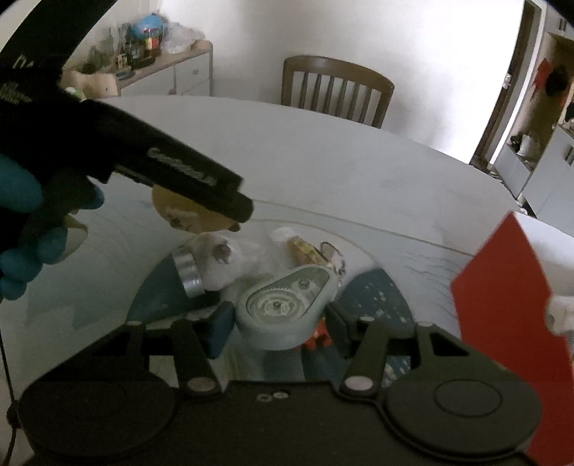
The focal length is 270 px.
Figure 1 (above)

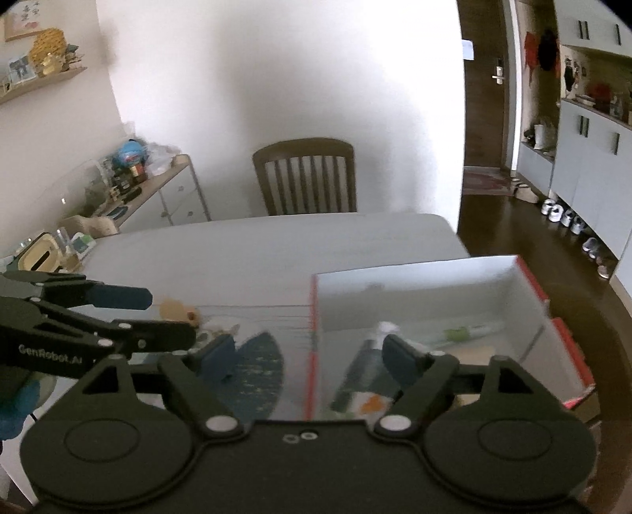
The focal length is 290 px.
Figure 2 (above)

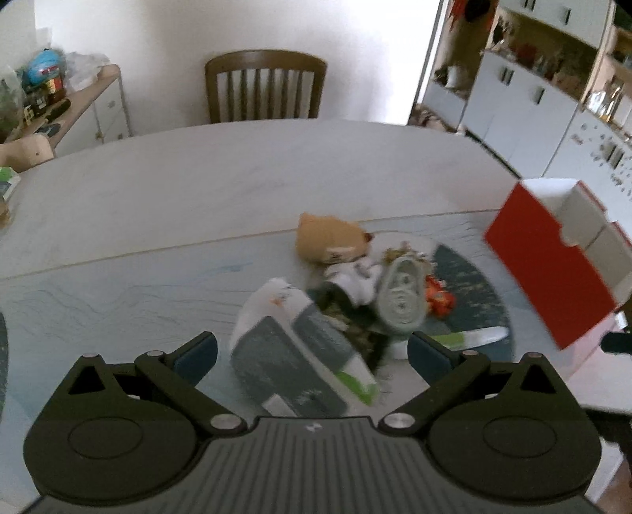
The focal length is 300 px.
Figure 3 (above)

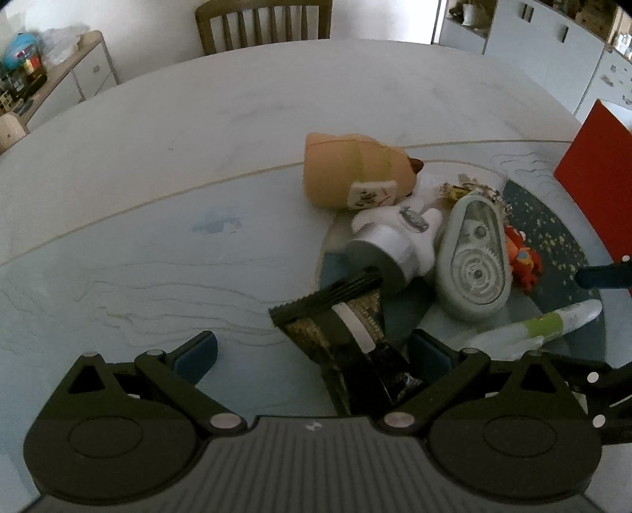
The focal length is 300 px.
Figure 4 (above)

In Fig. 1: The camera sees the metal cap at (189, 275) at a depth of 7 in.
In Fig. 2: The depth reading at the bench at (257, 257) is 23 in.
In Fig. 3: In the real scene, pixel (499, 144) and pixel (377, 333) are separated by 96 in, point to point.
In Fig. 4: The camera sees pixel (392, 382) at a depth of 4 in.
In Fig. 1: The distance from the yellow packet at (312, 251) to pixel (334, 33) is 41 in.
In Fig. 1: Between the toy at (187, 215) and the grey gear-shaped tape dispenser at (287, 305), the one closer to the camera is the grey gear-shaped tape dispenser.
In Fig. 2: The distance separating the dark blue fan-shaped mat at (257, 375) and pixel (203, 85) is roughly 49 in.
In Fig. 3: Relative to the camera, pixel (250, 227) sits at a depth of 13 in.
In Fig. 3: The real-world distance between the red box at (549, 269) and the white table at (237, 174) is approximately 17 in.
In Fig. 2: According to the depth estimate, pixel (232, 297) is 20 in from the camera.
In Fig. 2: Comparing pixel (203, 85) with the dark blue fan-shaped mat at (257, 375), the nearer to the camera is the dark blue fan-shaped mat at (257, 375).
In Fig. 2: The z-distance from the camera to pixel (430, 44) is 33 in.
